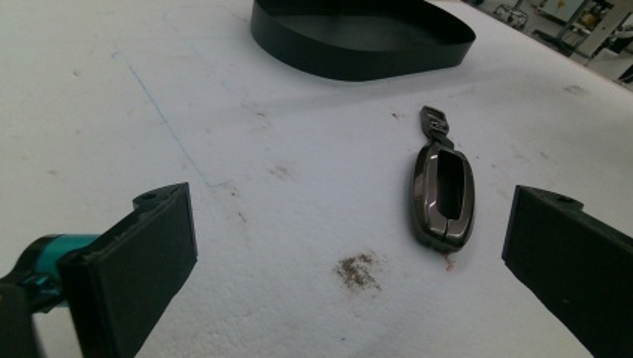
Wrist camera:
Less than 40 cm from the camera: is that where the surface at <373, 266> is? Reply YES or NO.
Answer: YES
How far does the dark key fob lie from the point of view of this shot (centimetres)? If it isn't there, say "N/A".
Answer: 20.0 cm
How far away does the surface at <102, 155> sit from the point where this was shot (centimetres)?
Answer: 17.1 cm
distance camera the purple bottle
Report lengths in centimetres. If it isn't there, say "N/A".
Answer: N/A
